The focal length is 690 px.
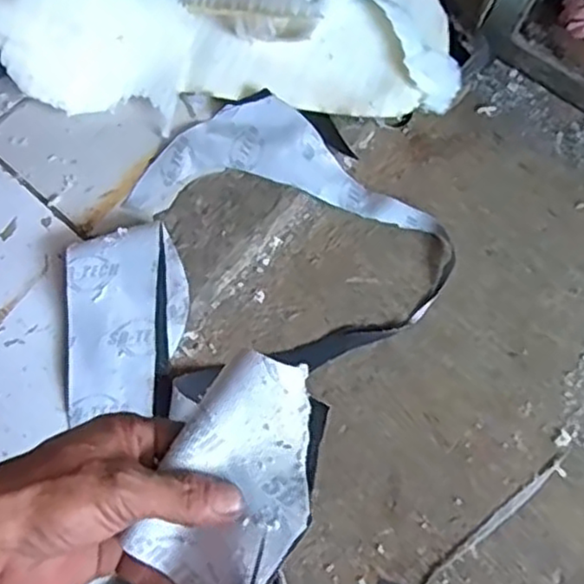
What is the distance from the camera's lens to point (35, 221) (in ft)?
2.140

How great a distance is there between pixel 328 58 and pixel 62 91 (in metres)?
0.290

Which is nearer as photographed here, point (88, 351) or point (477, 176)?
point (88, 351)

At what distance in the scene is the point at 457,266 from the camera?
2.327 ft

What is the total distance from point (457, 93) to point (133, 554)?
23.34 inches

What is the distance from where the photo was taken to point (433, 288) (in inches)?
27.61

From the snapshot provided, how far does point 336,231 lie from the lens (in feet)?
2.358

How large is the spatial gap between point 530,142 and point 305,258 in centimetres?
28.8

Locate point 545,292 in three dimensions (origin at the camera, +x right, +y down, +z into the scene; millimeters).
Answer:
(244, -3, 713)

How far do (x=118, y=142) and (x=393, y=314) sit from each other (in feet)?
1.075

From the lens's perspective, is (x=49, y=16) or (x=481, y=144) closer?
(x=49, y=16)

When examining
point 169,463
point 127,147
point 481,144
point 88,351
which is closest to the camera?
point 169,463

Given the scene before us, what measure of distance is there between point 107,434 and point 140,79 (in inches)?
18.33

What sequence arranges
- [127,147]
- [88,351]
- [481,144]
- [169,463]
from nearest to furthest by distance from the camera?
[169,463] → [88,351] → [127,147] → [481,144]

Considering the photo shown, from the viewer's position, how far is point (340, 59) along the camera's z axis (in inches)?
29.33

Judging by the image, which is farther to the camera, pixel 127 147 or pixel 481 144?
pixel 481 144

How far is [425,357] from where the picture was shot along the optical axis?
0.674 metres

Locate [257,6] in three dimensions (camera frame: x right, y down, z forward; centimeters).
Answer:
(-3.4, -29.4, 68.2)

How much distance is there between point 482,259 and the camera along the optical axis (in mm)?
719

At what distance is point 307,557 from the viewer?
60.2cm

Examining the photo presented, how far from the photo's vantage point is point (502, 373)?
0.678m

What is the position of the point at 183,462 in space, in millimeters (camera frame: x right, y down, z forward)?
(-58, 89, 370)

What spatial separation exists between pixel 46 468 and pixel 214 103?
0.488 metres
